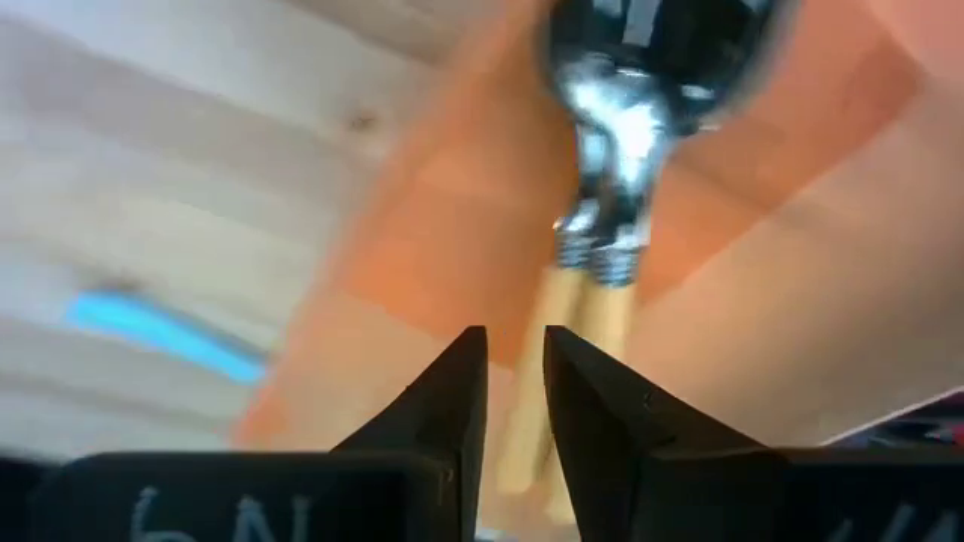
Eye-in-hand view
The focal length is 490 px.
The lateral correction needed for the orange-handled spoons @ (594, 325) is to the right.
The forward distance from the fingertips along the tool axis to the orange-handled spoons @ (594, 325) is 0.8 inches.
